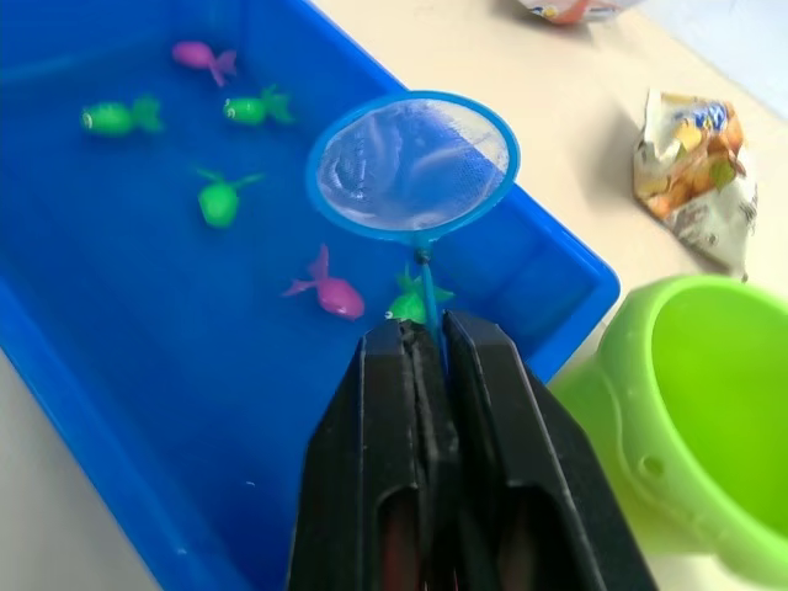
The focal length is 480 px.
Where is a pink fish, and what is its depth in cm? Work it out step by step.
Pixel: (326, 294)
Endpoints: (311, 275), (360, 316)
Span in the image = √((360 - 311)² + (316 - 275)²) = 64 px
True span ≈ 3.4 cm
Depth = focal length × true span / span in the image = 480 × 3.4 / 64 = 25.5 cm
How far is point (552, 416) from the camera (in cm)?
6.3
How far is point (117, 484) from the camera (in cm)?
12.1
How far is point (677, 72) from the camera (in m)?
0.498
